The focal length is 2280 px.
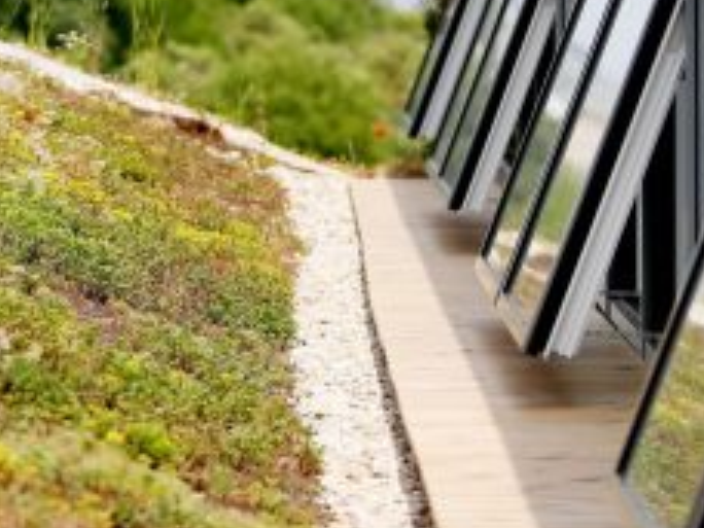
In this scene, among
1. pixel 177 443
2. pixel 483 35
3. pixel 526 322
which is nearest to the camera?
pixel 177 443

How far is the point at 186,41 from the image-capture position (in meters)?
54.2

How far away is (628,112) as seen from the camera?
9062mm

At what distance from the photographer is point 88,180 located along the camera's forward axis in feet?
45.6

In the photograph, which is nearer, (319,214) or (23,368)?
(23,368)

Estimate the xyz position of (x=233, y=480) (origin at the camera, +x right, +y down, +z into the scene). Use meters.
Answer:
(-0.44, 0.79, 8.47)

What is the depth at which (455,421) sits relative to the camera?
31.5ft

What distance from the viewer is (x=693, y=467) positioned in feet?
22.1

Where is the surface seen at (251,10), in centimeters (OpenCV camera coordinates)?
(-254, -642, 5765)

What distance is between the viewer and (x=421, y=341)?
11.4 m

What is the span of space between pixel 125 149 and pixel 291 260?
193 cm

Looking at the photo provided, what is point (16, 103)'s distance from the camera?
16181mm

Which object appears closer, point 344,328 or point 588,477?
point 588,477

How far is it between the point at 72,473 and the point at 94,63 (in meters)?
16.3

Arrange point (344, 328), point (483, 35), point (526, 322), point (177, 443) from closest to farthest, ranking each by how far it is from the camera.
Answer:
point (177, 443) < point (526, 322) < point (344, 328) < point (483, 35)

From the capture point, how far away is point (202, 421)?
9096 millimetres

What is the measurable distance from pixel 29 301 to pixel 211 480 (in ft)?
6.05

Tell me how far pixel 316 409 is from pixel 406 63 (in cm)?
4607

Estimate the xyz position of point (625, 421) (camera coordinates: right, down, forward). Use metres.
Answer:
(1.12, 0.64, 9.53)

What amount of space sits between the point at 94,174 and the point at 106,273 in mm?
3275

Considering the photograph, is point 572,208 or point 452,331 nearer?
point 572,208

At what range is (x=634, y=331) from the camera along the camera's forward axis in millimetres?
10932

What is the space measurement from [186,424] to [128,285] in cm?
224
